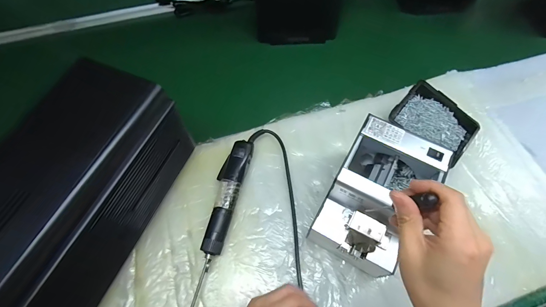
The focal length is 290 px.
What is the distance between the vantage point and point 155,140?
15.67 inches

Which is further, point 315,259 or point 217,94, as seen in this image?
point 217,94

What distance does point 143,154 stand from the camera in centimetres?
38.4

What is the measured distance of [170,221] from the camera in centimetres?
49.3

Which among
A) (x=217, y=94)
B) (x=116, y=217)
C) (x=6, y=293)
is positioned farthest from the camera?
(x=217, y=94)

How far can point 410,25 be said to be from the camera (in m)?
0.722

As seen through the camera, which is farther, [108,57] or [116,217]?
[108,57]

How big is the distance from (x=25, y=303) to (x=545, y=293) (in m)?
0.699

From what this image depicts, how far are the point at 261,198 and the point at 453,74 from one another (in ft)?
1.659

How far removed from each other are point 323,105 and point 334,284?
33.9cm

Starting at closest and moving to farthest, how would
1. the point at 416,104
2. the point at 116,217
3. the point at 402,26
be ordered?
the point at 116,217, the point at 416,104, the point at 402,26

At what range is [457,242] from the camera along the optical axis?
22.9cm

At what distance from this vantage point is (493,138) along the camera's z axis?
56.4 centimetres

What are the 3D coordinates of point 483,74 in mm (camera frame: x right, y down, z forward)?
(469, -176, 638)

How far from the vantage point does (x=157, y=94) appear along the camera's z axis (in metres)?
0.382

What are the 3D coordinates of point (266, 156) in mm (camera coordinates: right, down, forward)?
(-11, 6, 540)

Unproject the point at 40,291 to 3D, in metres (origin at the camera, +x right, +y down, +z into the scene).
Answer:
(-0.241, 0.143, 0.305)

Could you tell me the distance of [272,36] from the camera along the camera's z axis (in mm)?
677

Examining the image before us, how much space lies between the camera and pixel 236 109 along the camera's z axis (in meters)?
0.997

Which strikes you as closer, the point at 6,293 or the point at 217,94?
the point at 6,293

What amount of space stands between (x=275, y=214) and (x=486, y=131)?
45.0 centimetres

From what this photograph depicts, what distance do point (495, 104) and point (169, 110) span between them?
25.70 inches

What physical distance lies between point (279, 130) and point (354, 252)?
0.850ft
